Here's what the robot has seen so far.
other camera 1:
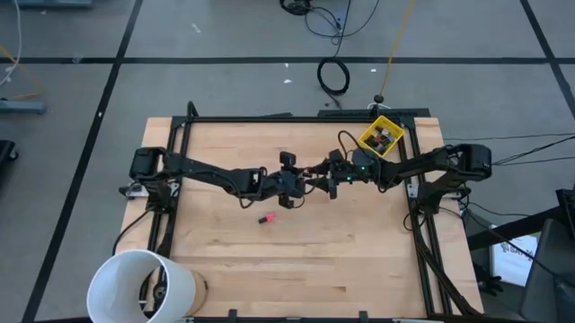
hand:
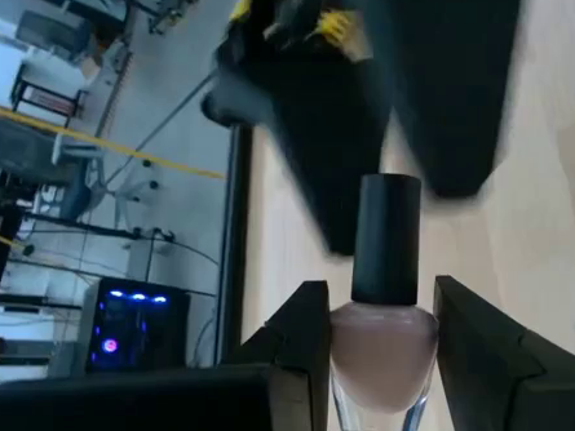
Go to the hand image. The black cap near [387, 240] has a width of 1.4 centimeters.
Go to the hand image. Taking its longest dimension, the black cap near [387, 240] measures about 2.9 centimeters.
